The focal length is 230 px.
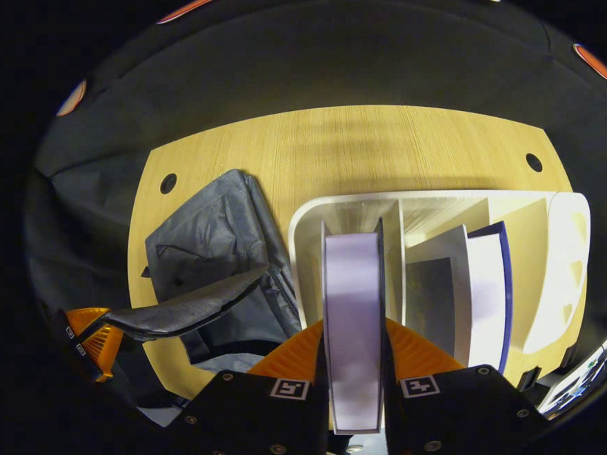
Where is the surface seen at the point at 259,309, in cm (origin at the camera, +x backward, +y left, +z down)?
(-31.9, 7.3, 14.2)

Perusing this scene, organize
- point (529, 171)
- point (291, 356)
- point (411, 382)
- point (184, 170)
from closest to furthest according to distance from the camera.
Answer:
point (411, 382), point (291, 356), point (529, 171), point (184, 170)

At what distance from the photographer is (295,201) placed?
1.247 ft

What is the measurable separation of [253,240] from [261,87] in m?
0.313

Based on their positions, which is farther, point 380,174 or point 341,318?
point 380,174

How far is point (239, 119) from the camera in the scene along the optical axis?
0.450 metres

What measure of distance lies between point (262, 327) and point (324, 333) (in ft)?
0.801

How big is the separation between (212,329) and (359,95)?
0.565m

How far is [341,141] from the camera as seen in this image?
15.21 inches

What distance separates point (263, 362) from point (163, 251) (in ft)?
1.181

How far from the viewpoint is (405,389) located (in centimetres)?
5.4

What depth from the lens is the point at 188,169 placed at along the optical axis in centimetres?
46.5

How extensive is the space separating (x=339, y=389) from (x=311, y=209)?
0.481ft

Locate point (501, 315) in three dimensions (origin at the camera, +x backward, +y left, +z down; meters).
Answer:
(-0.077, -0.109, 0.058)

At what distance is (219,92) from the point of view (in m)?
0.328

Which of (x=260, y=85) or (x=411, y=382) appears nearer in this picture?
(x=411, y=382)

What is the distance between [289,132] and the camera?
0.422 metres

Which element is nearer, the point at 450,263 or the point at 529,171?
the point at 450,263

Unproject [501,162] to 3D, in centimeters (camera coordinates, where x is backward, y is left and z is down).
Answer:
(-29.8, -39.6, -16.2)

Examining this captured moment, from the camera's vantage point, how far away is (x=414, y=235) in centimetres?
29.7

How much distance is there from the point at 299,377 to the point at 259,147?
449 millimetres

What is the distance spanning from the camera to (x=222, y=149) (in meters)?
0.454

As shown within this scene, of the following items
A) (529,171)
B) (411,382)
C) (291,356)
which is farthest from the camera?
(529,171)
